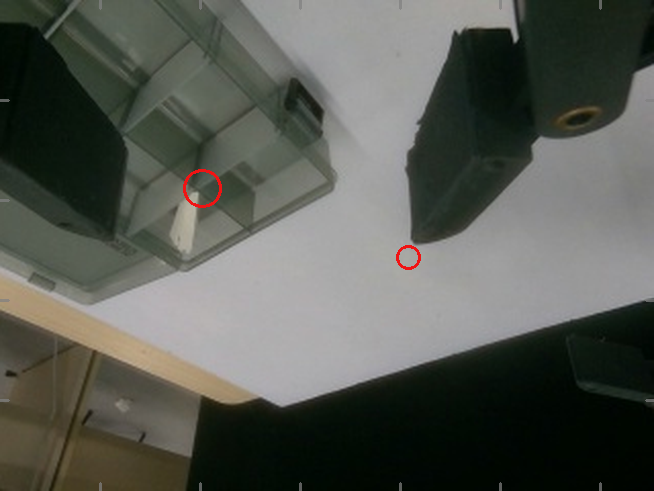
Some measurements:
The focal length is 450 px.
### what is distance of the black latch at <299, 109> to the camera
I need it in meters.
0.227

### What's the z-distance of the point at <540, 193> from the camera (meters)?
0.324

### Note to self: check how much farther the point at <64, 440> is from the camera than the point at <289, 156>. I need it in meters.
1.214

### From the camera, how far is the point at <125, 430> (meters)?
2.579

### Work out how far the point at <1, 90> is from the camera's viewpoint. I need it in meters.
0.061

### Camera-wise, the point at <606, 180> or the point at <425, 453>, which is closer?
point at <606, 180>

